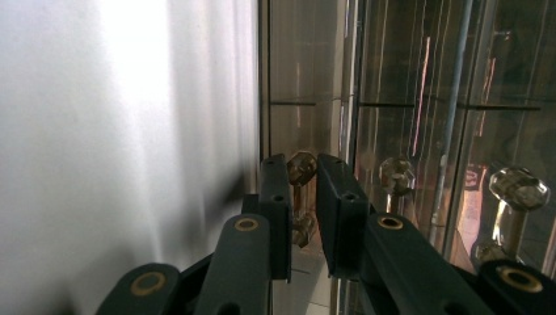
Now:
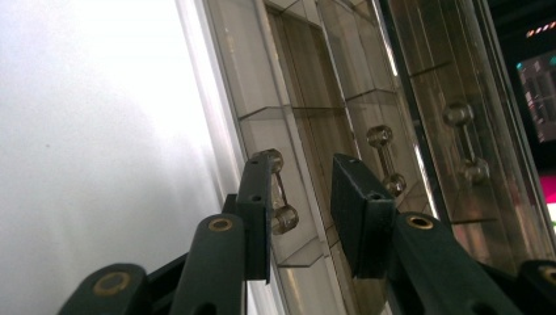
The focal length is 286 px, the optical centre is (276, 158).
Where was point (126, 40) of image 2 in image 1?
out of view
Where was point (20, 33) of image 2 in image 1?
out of view
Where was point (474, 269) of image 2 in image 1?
on the gripper
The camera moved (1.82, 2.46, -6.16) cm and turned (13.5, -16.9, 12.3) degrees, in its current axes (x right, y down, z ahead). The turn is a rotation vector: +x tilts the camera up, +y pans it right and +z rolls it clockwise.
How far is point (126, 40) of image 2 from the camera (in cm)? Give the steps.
Same point in image 1: out of view, so can't triangulate
Depth: about 10.3 cm
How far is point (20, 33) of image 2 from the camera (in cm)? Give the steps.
Same point in image 1: out of view, so can't triangulate
Depth: about 7.9 cm
